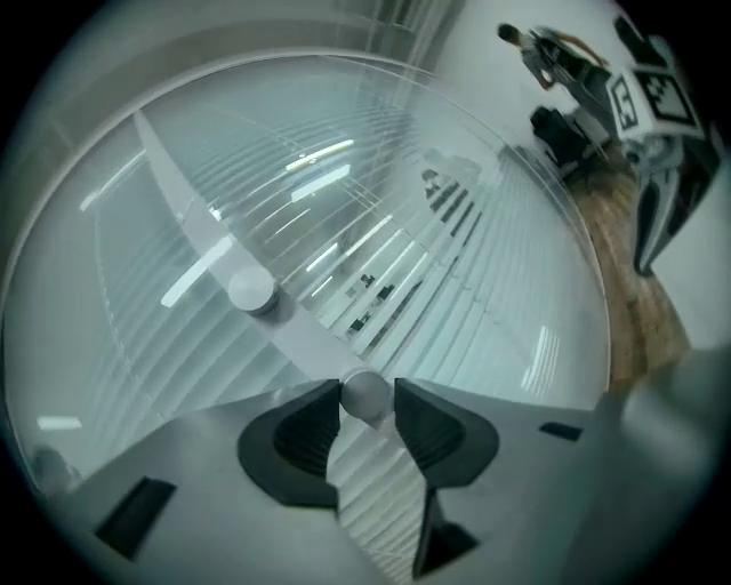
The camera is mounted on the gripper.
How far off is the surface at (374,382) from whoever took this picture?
About 4.2 inches
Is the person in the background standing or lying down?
The person is standing.
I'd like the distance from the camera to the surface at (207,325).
About 4.7 inches
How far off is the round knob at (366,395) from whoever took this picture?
About 4.1 inches
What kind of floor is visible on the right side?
Brown wood-look floor
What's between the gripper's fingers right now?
A small round silver knob is between the two dark fingertips.
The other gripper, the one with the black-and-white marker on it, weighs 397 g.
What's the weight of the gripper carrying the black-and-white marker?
397 g
